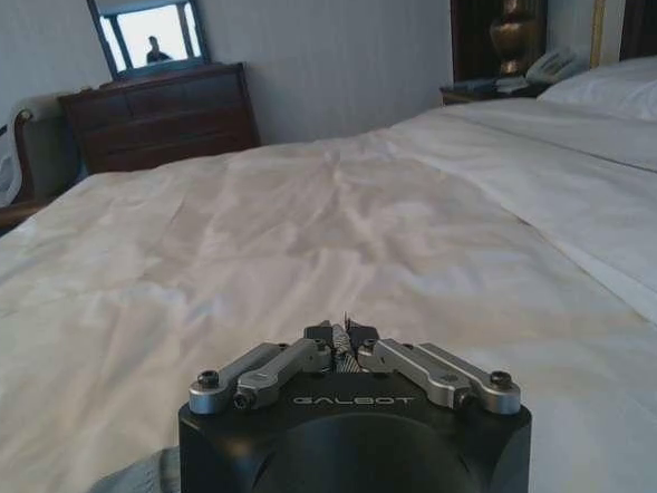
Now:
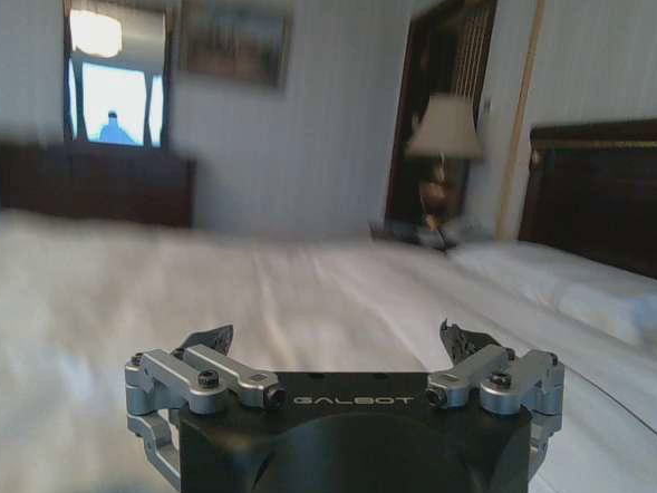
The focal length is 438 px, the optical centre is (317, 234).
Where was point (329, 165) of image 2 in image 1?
[382, 36]
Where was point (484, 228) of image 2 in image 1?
[578, 57]
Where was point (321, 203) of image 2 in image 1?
[383, 81]
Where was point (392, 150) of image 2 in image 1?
out of view
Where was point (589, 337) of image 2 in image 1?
out of view
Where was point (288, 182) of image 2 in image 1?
[343, 68]
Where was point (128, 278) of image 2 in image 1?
[205, 203]
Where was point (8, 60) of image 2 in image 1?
[40, 22]
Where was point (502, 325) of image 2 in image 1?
[621, 160]
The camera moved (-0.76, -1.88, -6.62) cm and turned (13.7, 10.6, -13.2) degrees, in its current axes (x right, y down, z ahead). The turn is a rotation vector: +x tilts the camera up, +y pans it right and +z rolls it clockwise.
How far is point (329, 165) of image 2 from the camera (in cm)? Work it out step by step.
Match in image 1: (382, 36)
Lens distortion: small
Without the rotation = (382, 36) rotated by (-13.7, -10.6, 13.2) degrees = (327, 162)
Parallax in y = 162 - 165 = -3 px, too small to triangulate
Estimated depth ≈ 366.3 cm
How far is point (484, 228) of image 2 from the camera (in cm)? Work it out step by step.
Match in image 1: (578, 57)
Lens distortion: small
Without the rotation = (578, 57) rotated by (-13.7, -10.6, 13.2) degrees = (486, 225)
Parallax in y = 225 - 228 = -3 px, too small to triangulate
Estimated depth ≈ 221.7 cm
